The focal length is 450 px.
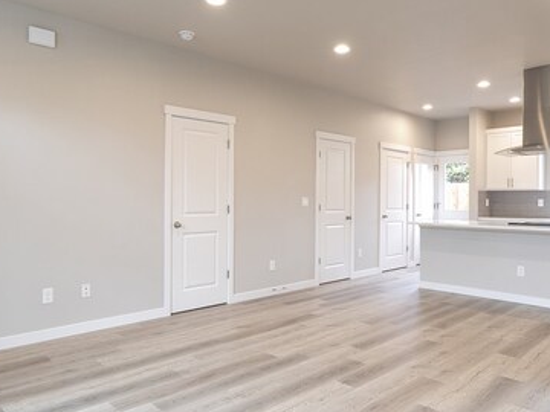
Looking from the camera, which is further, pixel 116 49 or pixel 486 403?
pixel 116 49

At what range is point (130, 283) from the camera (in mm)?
4509

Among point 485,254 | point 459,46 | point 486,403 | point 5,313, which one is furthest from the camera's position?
point 485,254

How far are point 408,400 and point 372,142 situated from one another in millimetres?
5116

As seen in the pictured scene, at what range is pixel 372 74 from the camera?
5.66 m

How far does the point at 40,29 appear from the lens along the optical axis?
3.90m

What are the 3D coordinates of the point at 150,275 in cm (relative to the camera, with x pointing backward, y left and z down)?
(-465, 127, 71)

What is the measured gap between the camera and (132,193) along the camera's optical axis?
4499mm

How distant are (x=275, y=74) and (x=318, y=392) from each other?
4.11 m

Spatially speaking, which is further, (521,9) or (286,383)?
(521,9)

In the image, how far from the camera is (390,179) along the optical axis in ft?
25.1

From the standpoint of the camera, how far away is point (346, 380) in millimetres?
3042

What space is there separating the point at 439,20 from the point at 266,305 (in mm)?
3487

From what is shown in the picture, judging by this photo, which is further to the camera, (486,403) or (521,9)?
(521,9)

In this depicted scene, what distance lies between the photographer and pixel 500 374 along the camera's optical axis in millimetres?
3108

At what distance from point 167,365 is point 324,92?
4.47 meters

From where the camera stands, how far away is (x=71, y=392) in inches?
116

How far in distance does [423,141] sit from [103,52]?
241 inches

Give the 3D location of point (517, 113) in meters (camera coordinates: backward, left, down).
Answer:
(-7.58, -4.24, -1.61)

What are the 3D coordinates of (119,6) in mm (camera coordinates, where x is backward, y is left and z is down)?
(-3817, 1301, -1685)

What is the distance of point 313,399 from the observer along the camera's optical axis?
2776 mm

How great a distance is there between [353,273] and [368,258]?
0.48m

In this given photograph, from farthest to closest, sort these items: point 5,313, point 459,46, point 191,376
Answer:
1. point 459,46
2. point 5,313
3. point 191,376
